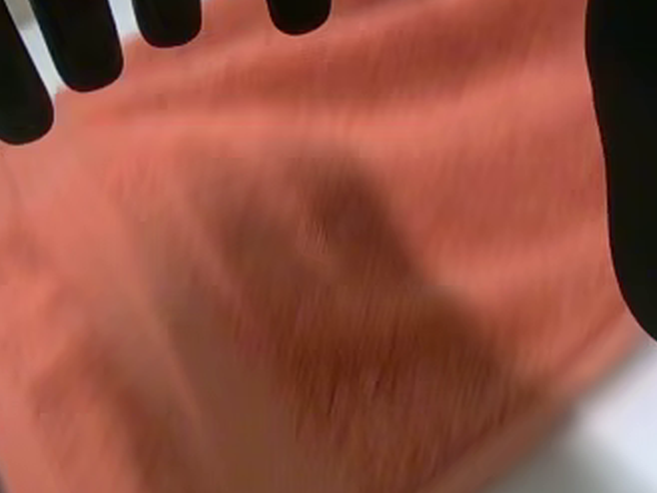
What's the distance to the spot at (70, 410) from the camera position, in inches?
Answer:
Somewhere near 8.9 in.
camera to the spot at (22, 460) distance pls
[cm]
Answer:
About 21.9 cm.
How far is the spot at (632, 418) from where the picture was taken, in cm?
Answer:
20.3 cm from the camera.
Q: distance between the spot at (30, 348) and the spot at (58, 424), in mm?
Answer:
Best guess: 31 mm.
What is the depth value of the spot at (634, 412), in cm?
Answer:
20.4 cm, roughly.
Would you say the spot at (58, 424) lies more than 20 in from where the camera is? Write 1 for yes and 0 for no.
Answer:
0
